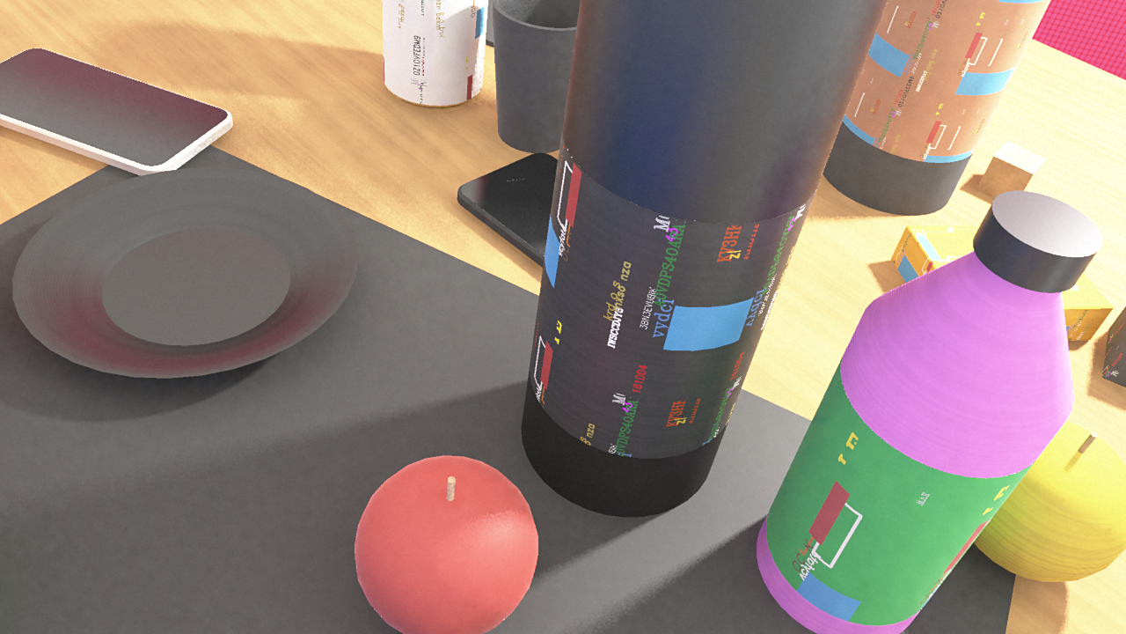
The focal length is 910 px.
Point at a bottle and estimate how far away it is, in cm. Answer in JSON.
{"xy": [929, 423], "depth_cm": 26.9}
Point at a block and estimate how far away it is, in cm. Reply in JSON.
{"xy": [1011, 171], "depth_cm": 58.4}
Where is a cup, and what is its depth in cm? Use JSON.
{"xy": [533, 70], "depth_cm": 52.6}
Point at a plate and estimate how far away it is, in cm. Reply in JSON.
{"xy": [185, 272], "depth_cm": 44.8}
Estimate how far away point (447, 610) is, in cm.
29.6
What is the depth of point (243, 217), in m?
0.479
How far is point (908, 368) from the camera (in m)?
0.272
